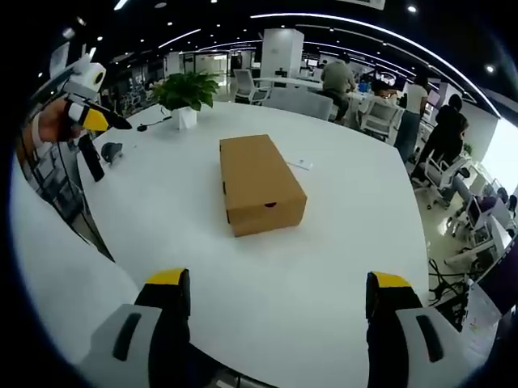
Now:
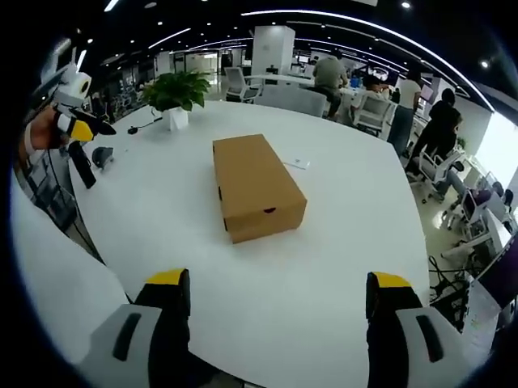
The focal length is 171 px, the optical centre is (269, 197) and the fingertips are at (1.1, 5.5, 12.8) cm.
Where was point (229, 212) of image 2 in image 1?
[232, 204]
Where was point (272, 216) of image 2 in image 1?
[273, 210]
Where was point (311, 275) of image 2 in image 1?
[309, 271]
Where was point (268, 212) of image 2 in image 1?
[269, 206]
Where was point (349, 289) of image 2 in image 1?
[347, 288]
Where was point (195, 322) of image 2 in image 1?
[197, 318]
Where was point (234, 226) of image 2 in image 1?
[236, 219]
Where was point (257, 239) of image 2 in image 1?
[259, 234]
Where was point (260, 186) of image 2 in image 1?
[262, 182]
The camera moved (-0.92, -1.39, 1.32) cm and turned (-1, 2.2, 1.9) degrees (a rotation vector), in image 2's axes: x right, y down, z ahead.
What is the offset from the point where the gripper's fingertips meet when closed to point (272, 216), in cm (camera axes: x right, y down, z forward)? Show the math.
Match in image 1: (273, 210)
Lens distortion: small
Without the rotation = (273, 210) rotated by (1, -2.2, -1.9) degrees = (267, 207)
Disparity in y = 207 - 216 = -9 px, too small to triangulate
Estimated depth ≈ 31.3 cm
Right of the camera = (x - centre x) · depth / focal length = (272 - 269) · 31.3 / 171 = 0.5 cm
Down from the camera = (y - centre y) · depth / focal length = (216 - 197) · 31.3 / 171 = 3.5 cm
Offset = (right, down, depth) - fingertips = (0.5, 3.5, 31.3) - (1.1, 5.5, 12.8) = (-0.6, -2.0, 18.5) cm
Would closing now pinch that exact spot? no
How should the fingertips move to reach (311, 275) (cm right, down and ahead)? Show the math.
Match in image 1: (309, 271)
Lens distortion: small
Without the rotation = (309, 271) rotated by (1, -2.2, -1.9) degrees = (304, 266)
Disparity in y = 266 - 275 = -9 px, too small to triangulate
Estimated depth ≈ 30.4 cm
Right of the camera ≈ 8.1 cm
Down from the camera ≈ 15.4 cm
Offset = (right, down, depth) - fingertips = (8.1, 15.4, 30.4) - (1.1, 5.5, 12.8) = (7.0, 9.9, 17.6) cm
Would closing now pinch that exact spot? no
